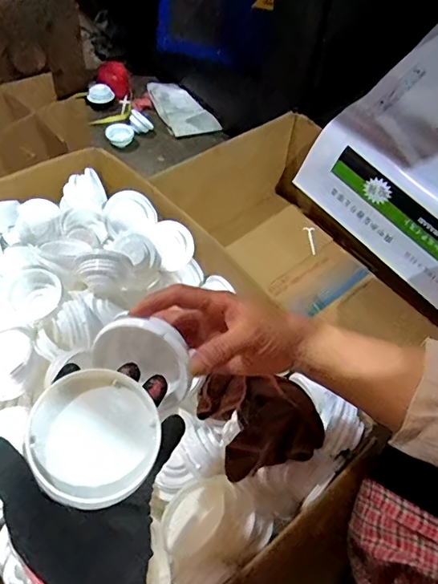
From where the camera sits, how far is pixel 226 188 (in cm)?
122.9

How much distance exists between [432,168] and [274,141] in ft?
1.20

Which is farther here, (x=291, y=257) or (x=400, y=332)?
(x=291, y=257)

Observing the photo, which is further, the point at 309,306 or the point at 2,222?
the point at 309,306

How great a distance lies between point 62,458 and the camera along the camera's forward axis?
1.008 ft

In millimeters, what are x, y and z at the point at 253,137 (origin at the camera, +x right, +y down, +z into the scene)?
(85, -377, 1129)

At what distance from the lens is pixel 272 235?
126.0 cm

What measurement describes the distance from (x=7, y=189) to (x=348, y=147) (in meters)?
0.71

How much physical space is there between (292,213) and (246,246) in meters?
0.15

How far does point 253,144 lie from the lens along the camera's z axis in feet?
3.75

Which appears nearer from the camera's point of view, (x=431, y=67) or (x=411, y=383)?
(x=411, y=383)

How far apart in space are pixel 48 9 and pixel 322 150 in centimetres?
85.5

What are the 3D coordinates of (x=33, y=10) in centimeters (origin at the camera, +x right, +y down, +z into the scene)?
(-49.9, -75.5, 124.3)

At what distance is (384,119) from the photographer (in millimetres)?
1033

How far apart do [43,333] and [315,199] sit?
74.3 centimetres

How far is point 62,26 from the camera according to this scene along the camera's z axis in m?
1.32

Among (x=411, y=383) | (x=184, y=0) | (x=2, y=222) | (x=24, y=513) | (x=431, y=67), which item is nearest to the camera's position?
(x=24, y=513)

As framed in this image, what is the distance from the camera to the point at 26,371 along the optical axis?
550 mm

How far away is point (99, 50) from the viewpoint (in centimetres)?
164.0

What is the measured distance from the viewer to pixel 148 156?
1.37 meters

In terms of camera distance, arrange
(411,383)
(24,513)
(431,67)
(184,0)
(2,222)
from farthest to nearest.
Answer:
(184,0) > (431,67) > (2,222) > (411,383) > (24,513)

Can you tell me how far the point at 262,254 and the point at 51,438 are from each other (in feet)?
3.26

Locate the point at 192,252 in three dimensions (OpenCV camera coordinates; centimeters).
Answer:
(-4.5, -6.8, 79.2)
